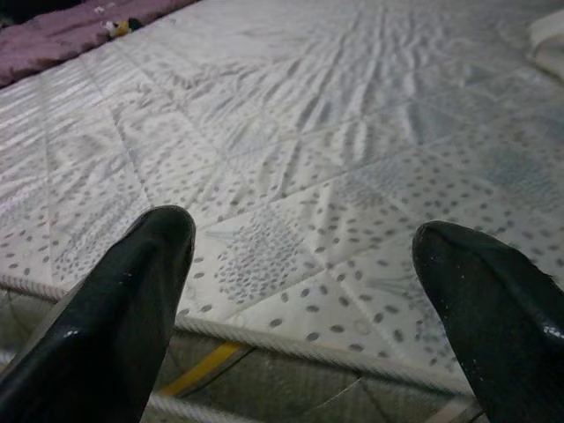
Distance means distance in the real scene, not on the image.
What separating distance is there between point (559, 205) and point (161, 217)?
36.5cm

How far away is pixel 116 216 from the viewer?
0.364 meters

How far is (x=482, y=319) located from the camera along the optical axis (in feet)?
0.233

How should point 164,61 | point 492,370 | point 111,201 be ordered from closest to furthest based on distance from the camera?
point 492,370
point 111,201
point 164,61

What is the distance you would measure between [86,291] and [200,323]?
0.678ft

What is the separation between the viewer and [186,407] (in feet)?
0.887

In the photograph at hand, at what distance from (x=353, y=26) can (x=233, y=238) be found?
0.743 metres

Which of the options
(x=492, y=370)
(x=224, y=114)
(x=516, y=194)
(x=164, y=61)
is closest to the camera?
(x=492, y=370)

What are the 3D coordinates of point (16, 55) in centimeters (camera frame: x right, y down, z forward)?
(-65.5, -38.2, 88.2)

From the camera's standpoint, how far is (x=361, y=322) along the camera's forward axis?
24.3cm

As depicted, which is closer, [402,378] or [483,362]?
[483,362]

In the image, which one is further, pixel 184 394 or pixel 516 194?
pixel 516 194

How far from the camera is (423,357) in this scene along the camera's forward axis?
0.220 meters

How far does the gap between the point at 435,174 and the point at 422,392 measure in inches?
8.94

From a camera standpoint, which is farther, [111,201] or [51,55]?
[51,55]

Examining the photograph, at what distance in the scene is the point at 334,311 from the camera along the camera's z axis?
251 millimetres

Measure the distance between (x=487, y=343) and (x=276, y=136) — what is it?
1.354 ft

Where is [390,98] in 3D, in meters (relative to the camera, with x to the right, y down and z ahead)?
(0.162, -0.166, 0.524)

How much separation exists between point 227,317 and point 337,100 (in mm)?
386

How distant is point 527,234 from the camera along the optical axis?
0.294 metres

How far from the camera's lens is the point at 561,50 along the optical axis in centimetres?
51.1

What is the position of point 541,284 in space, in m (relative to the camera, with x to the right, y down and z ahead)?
(0.047, 0.013, 0.063)

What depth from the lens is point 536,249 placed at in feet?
0.920
